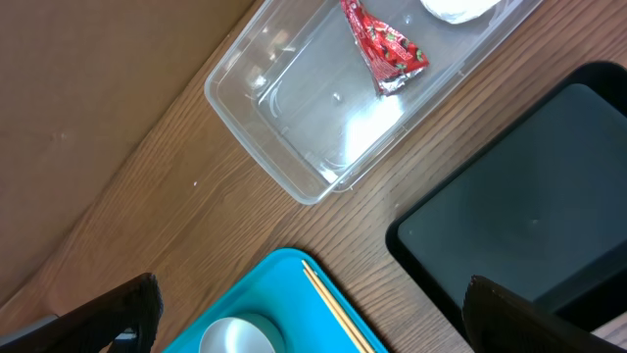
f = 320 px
How much up-down offset separates the red wrapper from the TCP's approach line in the tool frame? (Unit: millimetres)
Answer:
42mm up
What's the planar correction from the current tool axis to the wooden chopstick at <349, 327>? (Unit: millimetres)
Answer:
48mm right / 276mm down
How big is the sideways gap from the hand to the red wrapper, and which way? (Unit: millimetres)
Answer:
96mm right
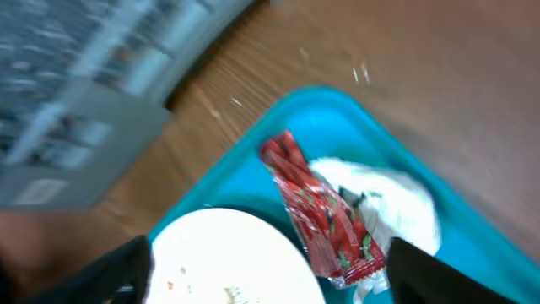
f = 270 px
How much up-down offset separates the red wrapper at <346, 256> from the TCP's approach line in the tool frame? (Unit: millimetres)
Answer:
76mm down
How big is the sideways gap from the hand to the red wrapper, and which way? (Unit: millimetres)
Answer:
55mm right
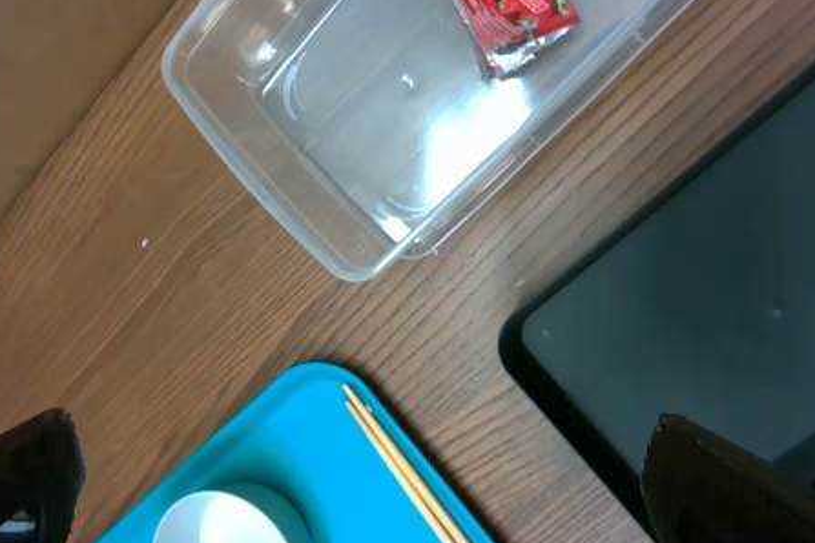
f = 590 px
How much up-down offset separates the wooden chopstick at <427, 503> from the TCP's approach line in the tool frame? (Unit: millimetres)
Answer:
272mm down
How big is the sideways gap from the hand to the wooden chopstick at <427, 503>, and which way? (Unit: millimetres)
Answer:
46mm right
